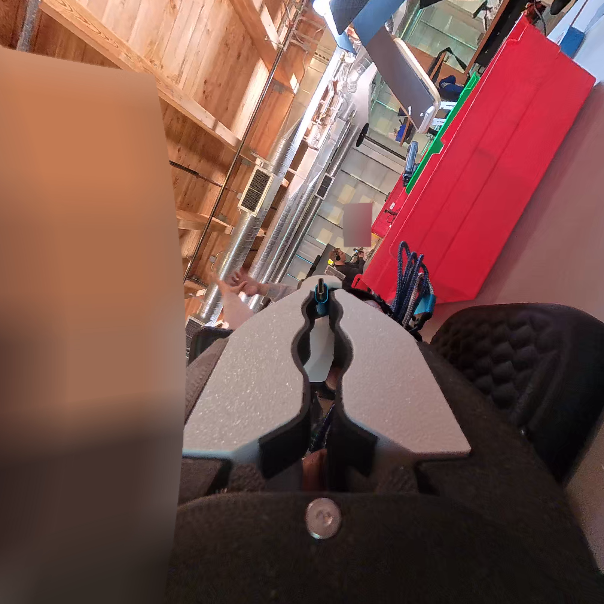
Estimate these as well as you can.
(1) the surface at 574,212 vs the surface at 511,187, which is further away
Solution: The surface at 511,187
(2) What distance is there between the surface at 580,184 and the surface at 511,187?
Solution: 7.0 cm
(3) I'm checking: the surface at 486,311 further than 32 cm from the camera?
Solution: No
(4) What's the distance from my viewpoint to the surface at 201,356?
Solution: 9.0 cm
